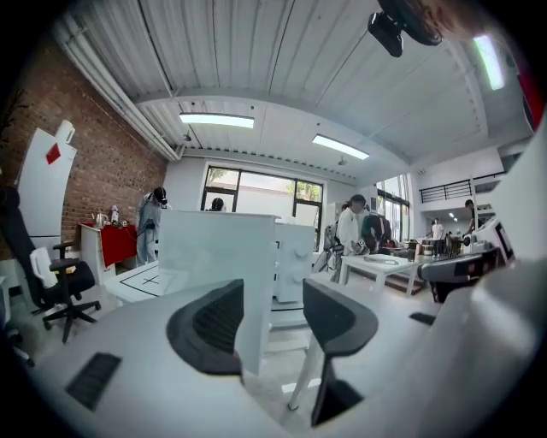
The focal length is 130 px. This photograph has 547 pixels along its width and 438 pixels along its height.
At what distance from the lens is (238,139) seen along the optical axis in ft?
8.218

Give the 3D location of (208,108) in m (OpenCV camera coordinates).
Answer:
(-1.094, -1.845, 1.610)

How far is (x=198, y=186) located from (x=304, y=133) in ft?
8.856

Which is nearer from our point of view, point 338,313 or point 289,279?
point 338,313

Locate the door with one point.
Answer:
(217,257)

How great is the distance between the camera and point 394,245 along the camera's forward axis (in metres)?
2.979

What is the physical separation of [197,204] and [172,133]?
5.780 ft

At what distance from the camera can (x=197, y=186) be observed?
2.886 meters

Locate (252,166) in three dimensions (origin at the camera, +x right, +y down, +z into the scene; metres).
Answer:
(-0.593, -1.400, 3.243)

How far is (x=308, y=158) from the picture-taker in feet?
10.165

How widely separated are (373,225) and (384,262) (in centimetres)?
329.0

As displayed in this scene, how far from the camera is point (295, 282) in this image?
351 millimetres

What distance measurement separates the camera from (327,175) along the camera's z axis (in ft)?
11.754

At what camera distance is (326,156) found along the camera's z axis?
9.368ft

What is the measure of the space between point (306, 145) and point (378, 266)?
262.8 cm

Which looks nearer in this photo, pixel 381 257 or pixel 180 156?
pixel 381 257

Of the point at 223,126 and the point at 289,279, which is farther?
the point at 223,126

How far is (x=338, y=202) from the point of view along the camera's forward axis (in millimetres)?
3713
